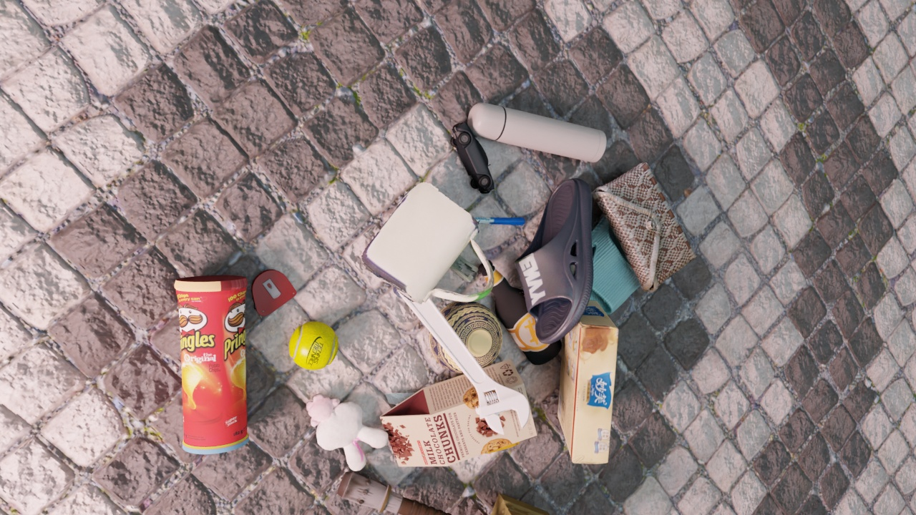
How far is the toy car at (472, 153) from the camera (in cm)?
97.9
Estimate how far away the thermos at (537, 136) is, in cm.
101.3
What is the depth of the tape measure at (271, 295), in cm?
88.8
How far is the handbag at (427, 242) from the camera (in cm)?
92.7
